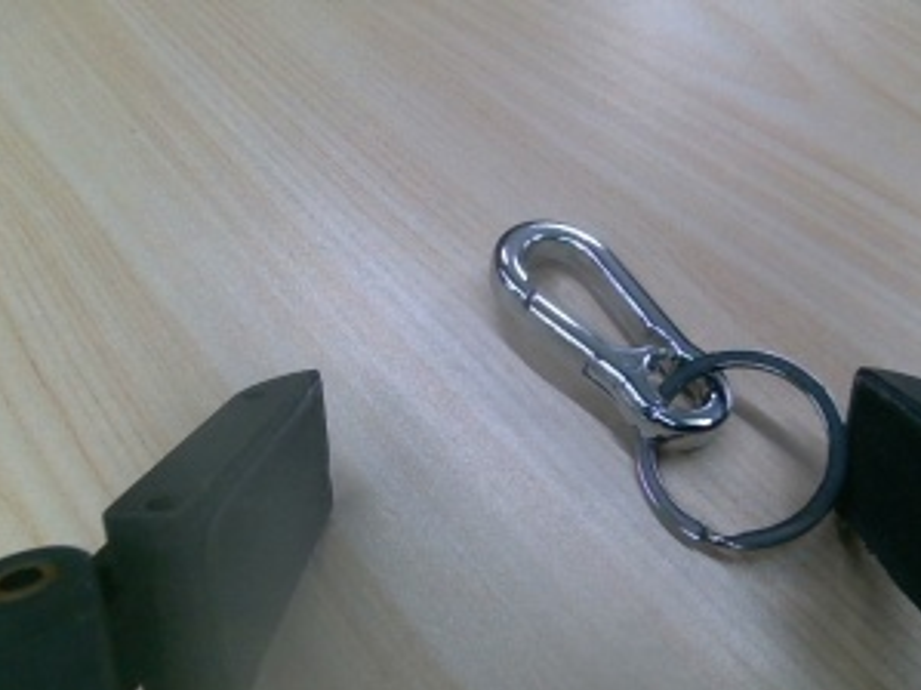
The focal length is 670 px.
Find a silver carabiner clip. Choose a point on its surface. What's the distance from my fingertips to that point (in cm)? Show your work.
Where the fingertips would meet: at (578, 408), depth: about 11.2 cm
Silver carabiner clip: at (623, 368), depth: about 11.2 cm
Ahead = object depth - fingertip depth = 11.2 - 11.2 = 0.0 cm
Right of the fingertips: about 0.8 cm
Down from the fingertips: about -0.7 cm
Distance = sqrt(ahead^2 + right^2 + down^2) = sqrt(0.0^2 + 0.8^2 + (-0.7)^2) = 1.1 cm
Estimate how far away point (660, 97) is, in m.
0.148
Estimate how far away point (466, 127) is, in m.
0.143
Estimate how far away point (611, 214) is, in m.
0.131
